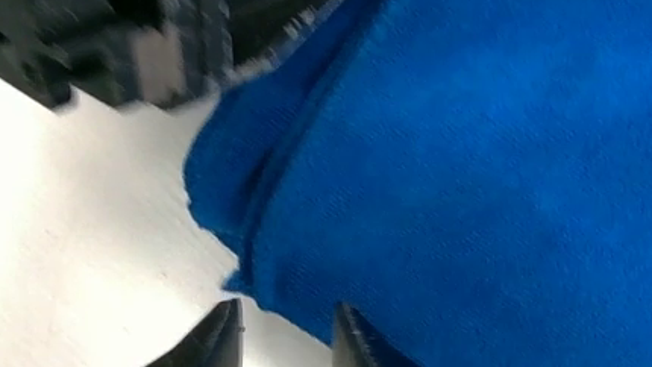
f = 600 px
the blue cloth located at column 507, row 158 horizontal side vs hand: right
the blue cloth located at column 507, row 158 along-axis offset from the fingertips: 3.7 centimetres
